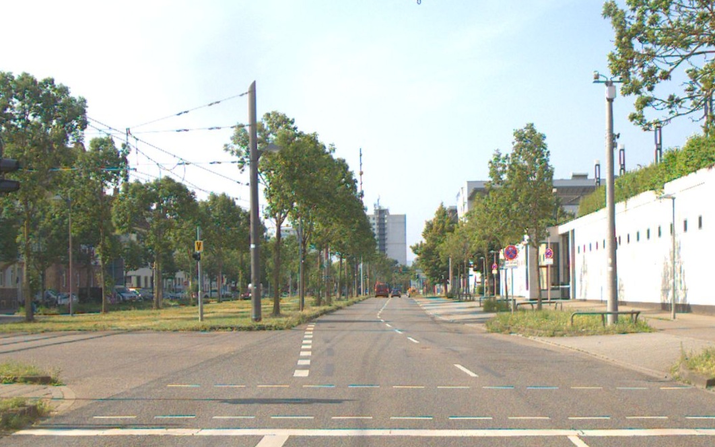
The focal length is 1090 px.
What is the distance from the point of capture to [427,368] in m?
21.2

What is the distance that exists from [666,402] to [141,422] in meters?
6.99

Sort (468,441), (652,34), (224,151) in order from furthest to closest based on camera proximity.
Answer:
(224,151)
(652,34)
(468,441)

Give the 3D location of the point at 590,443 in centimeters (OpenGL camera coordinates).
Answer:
(235, -211, -1077)

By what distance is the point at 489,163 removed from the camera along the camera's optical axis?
4970cm

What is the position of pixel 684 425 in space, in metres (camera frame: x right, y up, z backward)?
(3.65, -2.15, -11.89)

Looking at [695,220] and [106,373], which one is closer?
[106,373]

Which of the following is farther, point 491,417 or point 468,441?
point 491,417

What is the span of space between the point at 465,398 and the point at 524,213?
33.0m

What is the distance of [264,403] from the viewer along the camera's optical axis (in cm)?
1454

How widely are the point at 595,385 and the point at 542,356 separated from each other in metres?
8.03

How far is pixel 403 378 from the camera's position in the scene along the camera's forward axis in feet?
61.2

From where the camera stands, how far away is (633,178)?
58.3 m

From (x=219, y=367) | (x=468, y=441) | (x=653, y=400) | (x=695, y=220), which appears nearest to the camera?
(x=468, y=441)

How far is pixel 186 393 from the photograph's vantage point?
15.9 meters

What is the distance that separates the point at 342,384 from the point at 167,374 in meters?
3.69

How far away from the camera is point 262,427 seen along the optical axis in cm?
1199

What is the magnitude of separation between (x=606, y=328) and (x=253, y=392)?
19117 mm

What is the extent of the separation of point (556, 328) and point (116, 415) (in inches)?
885

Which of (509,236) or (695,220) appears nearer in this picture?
(695,220)

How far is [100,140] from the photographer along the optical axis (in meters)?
62.8

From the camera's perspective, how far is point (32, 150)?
47.9 meters

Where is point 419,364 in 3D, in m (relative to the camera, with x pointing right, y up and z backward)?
(1.29, -2.77, -22.28)
